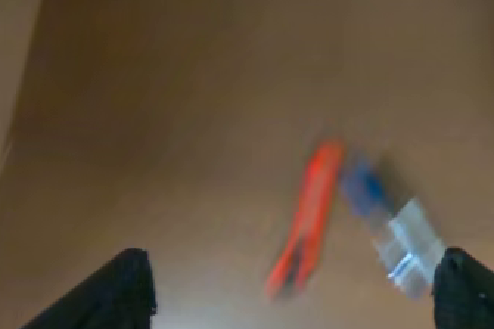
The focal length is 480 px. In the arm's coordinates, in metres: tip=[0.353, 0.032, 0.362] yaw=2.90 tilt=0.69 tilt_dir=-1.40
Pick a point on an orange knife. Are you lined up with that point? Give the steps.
Orange knife: at (307, 217)
Going straight down, the gripper lands at: (424, 202)
Gap right in the picture ~ -0.114 m
Gap up in the picture ~ -0.017 m
Picture right, in the arm's axes = (cos(yaw), sin(yaw)) = (cos(2.90), sin(2.90)) = (-0.971, 0.239)
Picture up, in the arm's axes = (-sin(yaw), cos(yaw)) = (-0.239, -0.971)
Move = gap right * picture right + gap up * picture up = -0.114 * (-0.971, 0.239) + (-0.017) * (-0.239, -0.971) = (0.115, -0.011) m
Goal = tip + move = (0.353, 0.032) + (0.115, -0.011) = (0.468, 0.021) m
Distance to move = sqrt(0.115**2 + (-0.011)**2) = 0.116 m
Lined up (within 0.02 m)? 0.116 >= 0.02, so no
